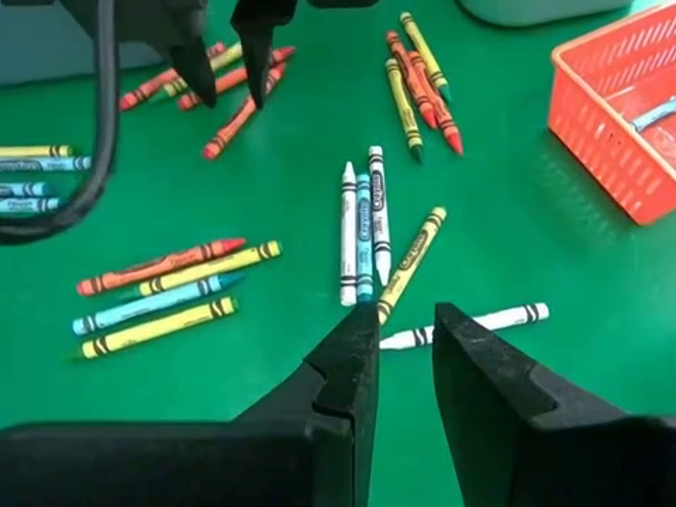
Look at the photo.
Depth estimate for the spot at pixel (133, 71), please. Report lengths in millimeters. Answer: 340 mm from the camera.
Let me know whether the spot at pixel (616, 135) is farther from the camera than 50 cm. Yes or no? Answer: no
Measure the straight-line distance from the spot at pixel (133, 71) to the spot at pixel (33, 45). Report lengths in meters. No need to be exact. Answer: That's roughly 0.06 m.
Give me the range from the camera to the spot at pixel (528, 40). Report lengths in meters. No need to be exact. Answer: 0.33 m or so.
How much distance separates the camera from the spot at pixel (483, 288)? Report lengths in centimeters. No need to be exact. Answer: Looks like 25 cm.
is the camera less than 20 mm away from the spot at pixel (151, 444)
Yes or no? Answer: no
